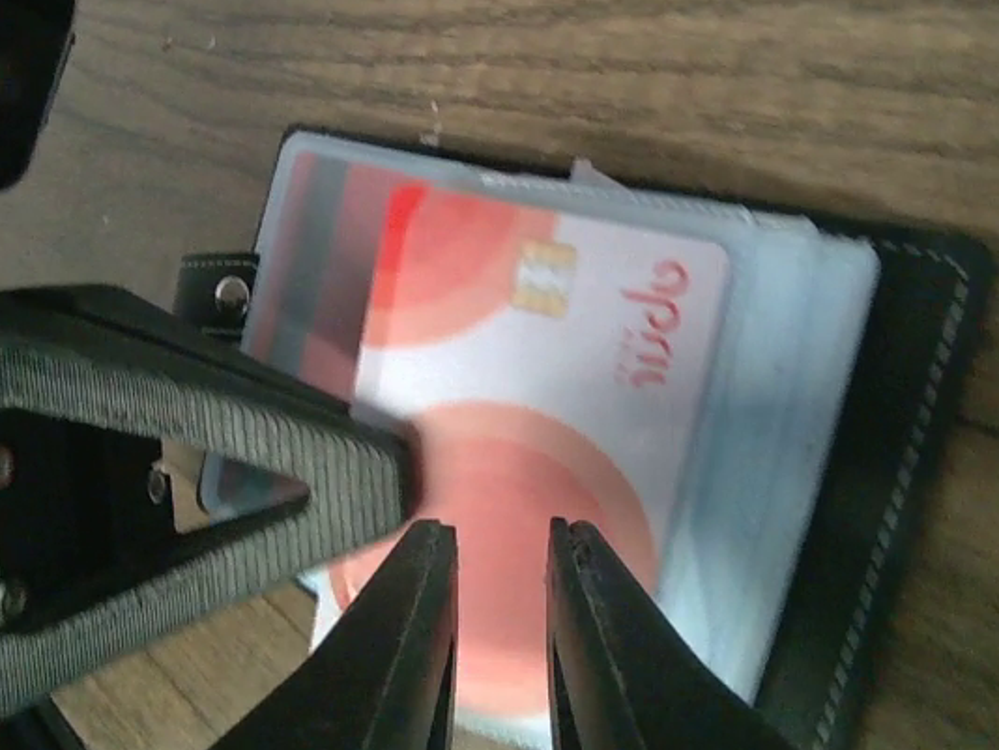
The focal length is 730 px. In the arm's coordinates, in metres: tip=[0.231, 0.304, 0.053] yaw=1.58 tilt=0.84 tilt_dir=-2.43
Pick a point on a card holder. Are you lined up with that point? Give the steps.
Card holder: pixel (936, 274)
Going straight down, the gripper lands at: (634, 532)
Gap right in the picture ~ 0.048 m
Gap up in the picture ~ 0.040 m
Picture right, in the arm's axes = (cos(yaw), sin(yaw)) = (cos(1.58), sin(1.58)) = (-0.009, 1.000)
Picture up, in the arm's axes = (-sin(yaw), cos(yaw)) = (-1.000, -0.009)
Move = gap right * picture right + gap up * picture up = 0.048 * (-0.009, 1.000) + 0.040 * (-1.000, -0.009) = (-0.040, 0.048) m
Goal = tip + move = (0.231, 0.304) + (-0.040, 0.048) = (0.191, 0.352) m
Distance to move = sqrt((-0.040)**2 + 0.048**2) = 0.062 m
Lined up (within 0.02 m)? 0.062 >= 0.02, so no
